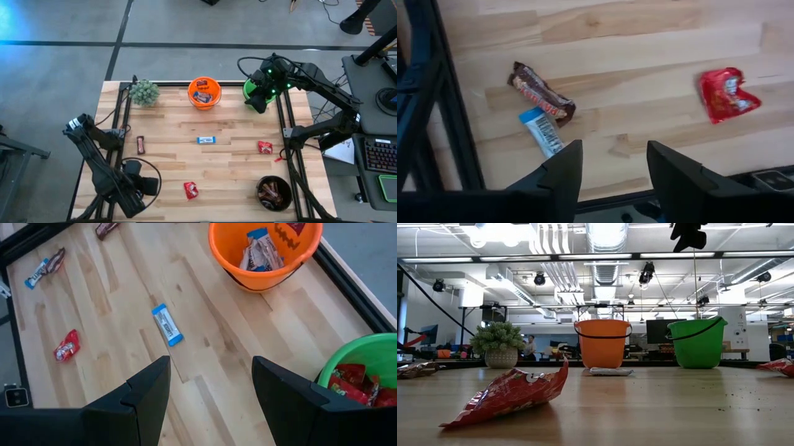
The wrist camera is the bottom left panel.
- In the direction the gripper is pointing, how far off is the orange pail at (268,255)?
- 32.2 centimeters.
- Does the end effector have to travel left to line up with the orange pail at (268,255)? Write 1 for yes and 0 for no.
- 0
